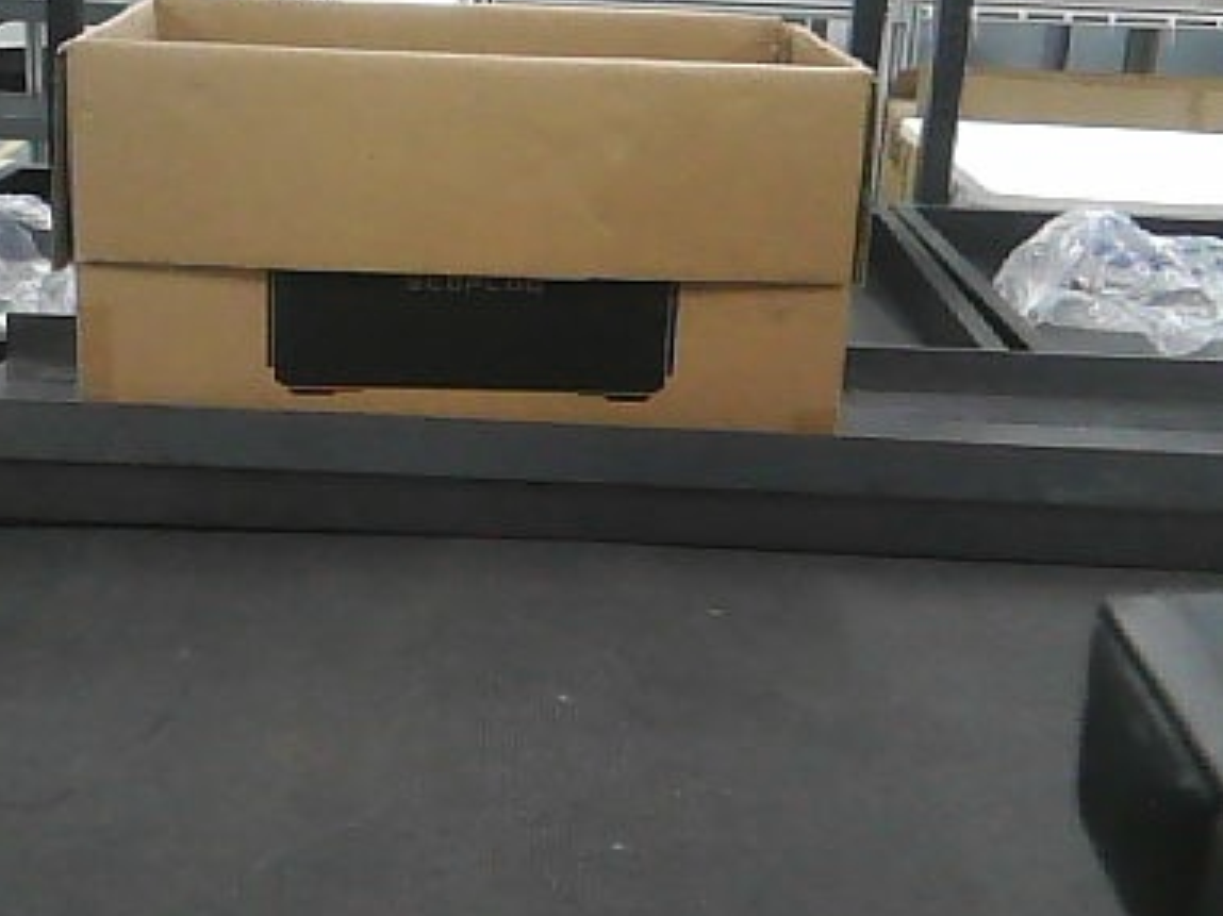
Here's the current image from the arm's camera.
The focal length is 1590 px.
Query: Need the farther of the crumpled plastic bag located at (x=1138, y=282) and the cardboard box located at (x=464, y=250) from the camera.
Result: crumpled plastic bag
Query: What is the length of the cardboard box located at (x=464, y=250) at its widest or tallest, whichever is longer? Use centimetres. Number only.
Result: 43.7
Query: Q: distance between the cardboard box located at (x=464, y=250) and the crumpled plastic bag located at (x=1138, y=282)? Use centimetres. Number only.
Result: 101.7
